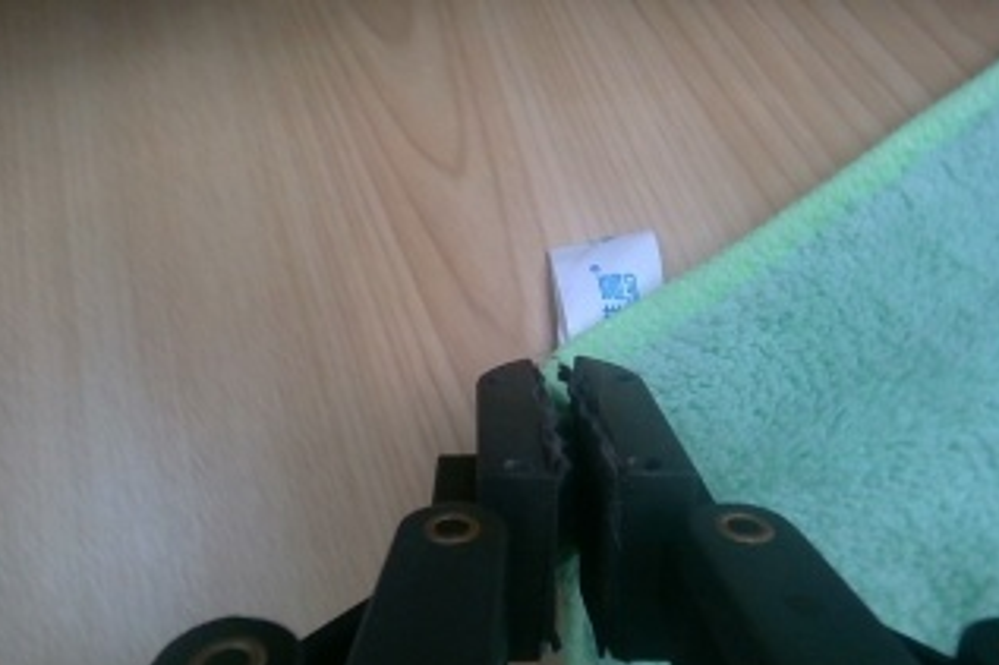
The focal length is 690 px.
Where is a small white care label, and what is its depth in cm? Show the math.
Pixel: (603, 269)
Edge pixels: (554, 294), (660, 277)
Apparent span = sqrt((660 - 554)**2 + (294 - 277)**2) = 107 px
True span ~ 1.9 cm
Distance from the camera = focal length * true span / apparent span = 690 * 1.9 / 107 = 12.3 cm
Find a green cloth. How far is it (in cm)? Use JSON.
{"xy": [899, 364], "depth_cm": 10.0}
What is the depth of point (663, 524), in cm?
7.3
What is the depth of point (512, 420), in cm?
8.4
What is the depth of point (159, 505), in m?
0.116
